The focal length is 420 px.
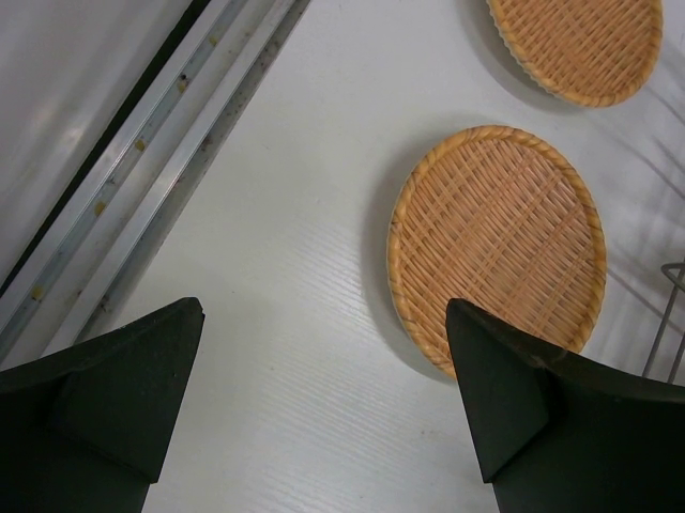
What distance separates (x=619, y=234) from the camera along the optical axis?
33.5 centimetres

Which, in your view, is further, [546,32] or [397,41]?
[546,32]

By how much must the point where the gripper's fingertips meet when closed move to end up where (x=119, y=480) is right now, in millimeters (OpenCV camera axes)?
(-45, 33, -57)

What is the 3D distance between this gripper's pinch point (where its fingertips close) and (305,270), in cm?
10.1

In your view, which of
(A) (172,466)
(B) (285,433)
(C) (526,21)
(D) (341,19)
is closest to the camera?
(A) (172,466)

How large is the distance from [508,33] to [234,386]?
0.29m

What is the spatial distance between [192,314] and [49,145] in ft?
0.58

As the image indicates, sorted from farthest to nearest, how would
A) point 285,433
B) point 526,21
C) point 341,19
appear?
point 526,21 → point 341,19 → point 285,433

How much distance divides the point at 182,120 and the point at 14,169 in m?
0.10

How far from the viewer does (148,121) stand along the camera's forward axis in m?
0.26

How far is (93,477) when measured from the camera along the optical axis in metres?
0.08

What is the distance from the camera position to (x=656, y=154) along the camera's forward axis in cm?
35.5

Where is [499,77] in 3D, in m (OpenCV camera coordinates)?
(0.113, -0.135, 0.303)

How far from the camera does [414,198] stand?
0.25 meters

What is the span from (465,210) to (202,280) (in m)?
0.17

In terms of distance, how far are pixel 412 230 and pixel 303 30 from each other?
0.14 meters

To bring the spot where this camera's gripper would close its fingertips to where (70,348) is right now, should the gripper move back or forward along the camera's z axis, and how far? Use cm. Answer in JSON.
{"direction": "back", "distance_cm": 5.4}

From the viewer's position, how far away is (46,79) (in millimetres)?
232

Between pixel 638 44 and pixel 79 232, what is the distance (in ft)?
1.41

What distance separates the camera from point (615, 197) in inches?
13.24

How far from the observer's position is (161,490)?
0.21 m

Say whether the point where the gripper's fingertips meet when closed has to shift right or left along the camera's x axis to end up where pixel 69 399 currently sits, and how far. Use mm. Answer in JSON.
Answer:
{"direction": "left", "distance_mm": 44}

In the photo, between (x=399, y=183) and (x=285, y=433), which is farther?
(x=399, y=183)

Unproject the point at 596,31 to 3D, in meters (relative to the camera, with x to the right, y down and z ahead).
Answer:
(0.198, -0.182, 0.326)

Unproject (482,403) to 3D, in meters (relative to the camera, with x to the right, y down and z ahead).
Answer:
(0.037, 0.039, 0.114)

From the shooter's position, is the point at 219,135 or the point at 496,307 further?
the point at 496,307

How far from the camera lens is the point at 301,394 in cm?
24.3
